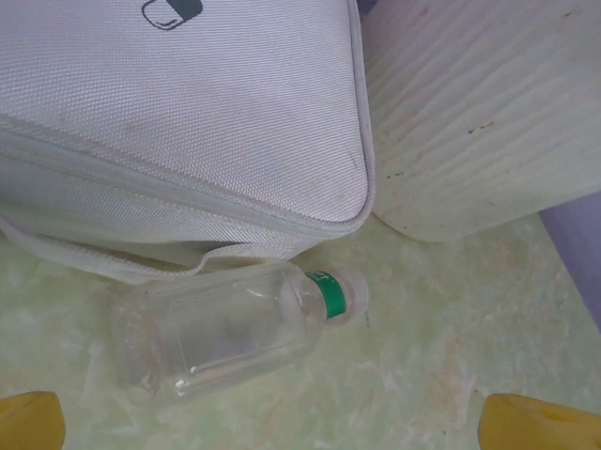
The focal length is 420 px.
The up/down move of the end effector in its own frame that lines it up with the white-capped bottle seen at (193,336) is 5.3 centimeters down.
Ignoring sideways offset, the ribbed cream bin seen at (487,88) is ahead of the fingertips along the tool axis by 20.6 centimeters.
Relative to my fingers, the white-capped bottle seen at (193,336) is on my left.
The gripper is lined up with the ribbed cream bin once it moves 13.0 centimeters right and 3.8 centimeters up.
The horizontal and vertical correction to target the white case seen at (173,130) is 4.2 centimeters left and 3.2 centimeters up.
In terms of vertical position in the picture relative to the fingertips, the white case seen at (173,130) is further up.
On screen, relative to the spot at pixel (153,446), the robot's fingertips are higher.
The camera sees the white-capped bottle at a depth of 19.2 centimeters.
